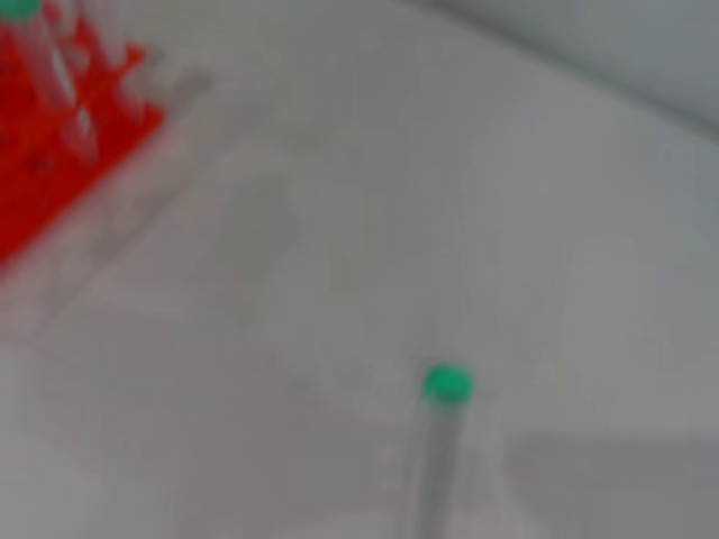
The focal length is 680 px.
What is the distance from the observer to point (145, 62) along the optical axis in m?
0.423

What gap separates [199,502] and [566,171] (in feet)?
0.895

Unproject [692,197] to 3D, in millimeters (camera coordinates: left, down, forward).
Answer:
(-191, -44, 404)

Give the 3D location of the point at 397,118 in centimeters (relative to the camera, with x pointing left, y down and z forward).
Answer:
(-1.8, -9.2, 41.0)

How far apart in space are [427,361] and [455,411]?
0.028 m

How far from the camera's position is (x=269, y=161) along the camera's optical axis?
386 mm

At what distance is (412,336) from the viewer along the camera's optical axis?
341mm

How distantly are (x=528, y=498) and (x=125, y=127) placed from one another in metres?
0.292

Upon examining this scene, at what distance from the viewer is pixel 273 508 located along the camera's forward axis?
296mm

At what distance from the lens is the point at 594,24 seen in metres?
0.469

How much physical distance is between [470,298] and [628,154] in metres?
0.150

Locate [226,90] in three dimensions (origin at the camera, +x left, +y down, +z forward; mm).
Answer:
(85, -109, 413)

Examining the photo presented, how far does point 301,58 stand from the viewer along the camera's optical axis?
0.433 metres

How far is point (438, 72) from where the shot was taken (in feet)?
1.424

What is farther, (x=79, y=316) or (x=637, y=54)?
(x=637, y=54)

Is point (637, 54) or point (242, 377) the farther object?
point (637, 54)

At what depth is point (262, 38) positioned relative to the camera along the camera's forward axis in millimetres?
441

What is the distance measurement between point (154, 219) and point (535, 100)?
9.53 inches

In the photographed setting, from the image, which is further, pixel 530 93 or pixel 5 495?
pixel 530 93

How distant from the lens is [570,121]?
1.403ft

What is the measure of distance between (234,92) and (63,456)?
22.6cm
